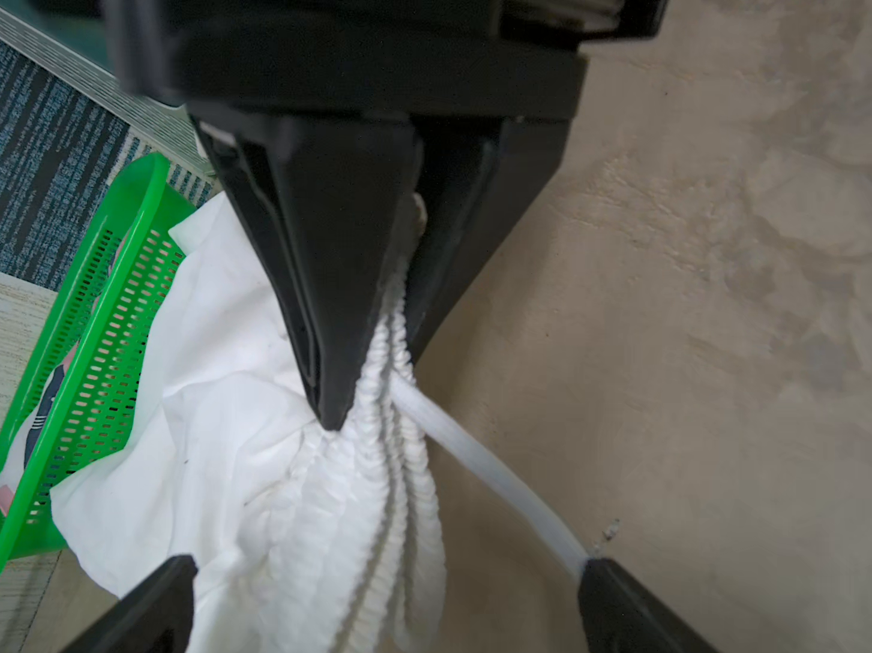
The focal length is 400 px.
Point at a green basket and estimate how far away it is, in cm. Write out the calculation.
Location: (86, 428)
Endpoints: (11, 558), (167, 185)
Apparent size = sqrt((167 - 11)**2 + (558 - 185)**2) = 404 px
Physical size ~ 30.1 cm
Depth = focal length * physical size / apparent size = 400 * 30.1 / 404 = 29.8 cm
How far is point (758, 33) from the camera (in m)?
0.15
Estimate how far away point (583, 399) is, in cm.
15.4
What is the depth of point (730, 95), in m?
0.15
